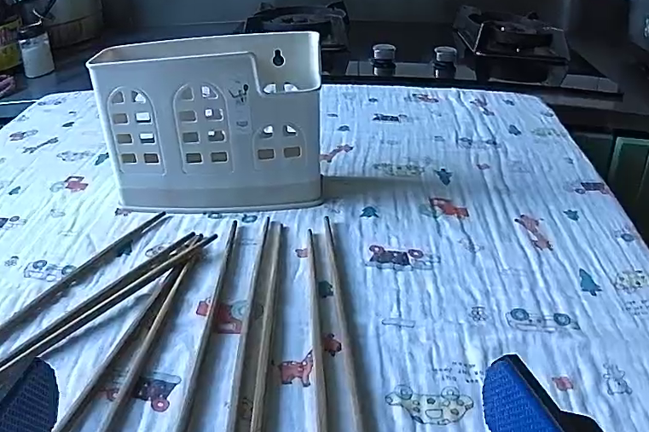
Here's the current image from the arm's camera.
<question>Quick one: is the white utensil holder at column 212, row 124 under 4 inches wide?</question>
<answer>no</answer>
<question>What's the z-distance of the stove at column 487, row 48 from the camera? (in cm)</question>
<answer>89.3 centimetres</answer>
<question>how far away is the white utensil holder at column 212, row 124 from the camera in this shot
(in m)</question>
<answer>0.429 metres</answer>
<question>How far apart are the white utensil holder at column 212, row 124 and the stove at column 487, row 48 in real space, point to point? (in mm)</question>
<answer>697 millimetres</answer>
